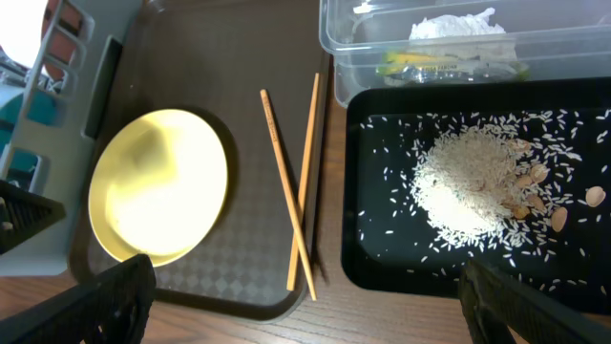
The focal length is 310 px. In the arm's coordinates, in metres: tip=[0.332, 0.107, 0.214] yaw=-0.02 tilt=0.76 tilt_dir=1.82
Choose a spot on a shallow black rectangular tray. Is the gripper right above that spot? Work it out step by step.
Shallow black rectangular tray: at (380, 254)
Where the gripper would land: (359, 270)
Offset right in the image ≈ 0.021 m
Offset up in the image ≈ 0.015 m
Image right, in the arm's axes = (cos(yaw), sin(yaw)) = (cos(-0.02), sin(-0.02)) = (1.000, -0.020)
Image up, in the arm's axes = (-sin(yaw), cos(yaw)) = (0.020, 1.000)
Move = offset right × image right + offset up × image up = 0.021 × (1.000, -0.020) + 0.015 × (0.020, 1.000) = (0.021, 0.015) m
Goal = tip + move = (0.332, 0.107) + (0.021, 0.015) = (0.353, 0.122) m
Length of the move = √(0.021² + 0.015²) = 0.026 m
Lined up (within 0.02 m)? 0.026 ≥ 0.02, so no
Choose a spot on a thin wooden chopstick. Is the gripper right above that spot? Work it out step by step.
Thin wooden chopstick: at (291, 204)
Where the gripper would land: (359, 270)
Offset right in the image ≈ -0.066 m
Offset up in the image ≈ 0.067 m
Image right, in the arm's axes = (cos(yaw), sin(yaw)) = (cos(-0.02), sin(-0.02)) = (1.000, -0.020)
Image up, in the arm's axes = (-sin(yaw), cos(yaw)) = (0.020, 1.000)
Move = offset right × image right + offset up × image up = -0.066 × (1.000, -0.020) + 0.067 × (0.020, 1.000) = (-0.065, 0.068) m
Goal = tip + move = (0.332, 0.107) + (-0.065, 0.068) = (0.267, 0.175) m
Length of the move = √((-0.065)² + 0.068²) = 0.094 m
Lined up (within 0.02 m)? 0.094 ≥ 0.02, so no
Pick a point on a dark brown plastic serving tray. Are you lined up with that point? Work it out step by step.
Dark brown plastic serving tray: at (211, 51)
Where the gripper would land: (359, 270)
Offset right in the image ≈ -0.181 m
Offset up in the image ≈ 0.277 m
Image right, in the arm's axes = (cos(yaw), sin(yaw)) = (cos(-0.02), sin(-0.02)) = (1.000, -0.020)
Image up, in the arm's axes = (-sin(yaw), cos(yaw)) = (0.020, 1.000)
Move = offset right × image right + offset up × image up = -0.181 × (1.000, -0.020) + 0.277 × (0.020, 1.000) = (-0.175, 0.281) m
Goal = tip + move = (0.332, 0.107) + (-0.175, 0.281) = (0.157, 0.388) m
Length of the move = √((-0.175)² + 0.281²) = 0.331 m
Lined up (within 0.02 m)? 0.331 ≥ 0.02, so no
